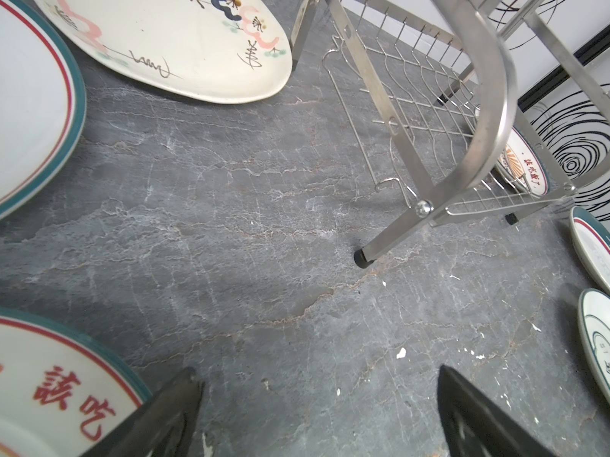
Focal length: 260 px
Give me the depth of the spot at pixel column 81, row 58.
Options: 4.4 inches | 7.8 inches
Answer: 7.8 inches
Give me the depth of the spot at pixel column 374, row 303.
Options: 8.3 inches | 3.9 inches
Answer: 8.3 inches
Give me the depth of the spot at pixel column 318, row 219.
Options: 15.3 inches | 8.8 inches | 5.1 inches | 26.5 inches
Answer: 8.8 inches
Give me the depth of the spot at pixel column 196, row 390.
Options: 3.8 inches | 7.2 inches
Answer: 3.8 inches
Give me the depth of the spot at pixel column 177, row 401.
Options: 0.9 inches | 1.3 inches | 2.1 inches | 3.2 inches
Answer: 3.2 inches
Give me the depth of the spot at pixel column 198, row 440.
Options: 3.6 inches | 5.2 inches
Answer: 5.2 inches
